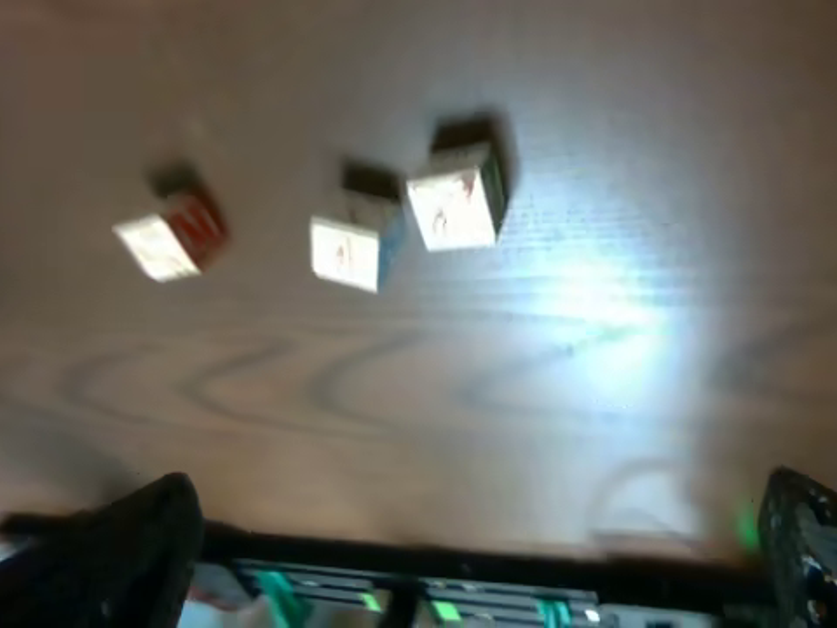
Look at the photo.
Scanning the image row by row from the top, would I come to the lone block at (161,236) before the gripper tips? yes
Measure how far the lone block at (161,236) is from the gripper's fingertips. 23.1 cm
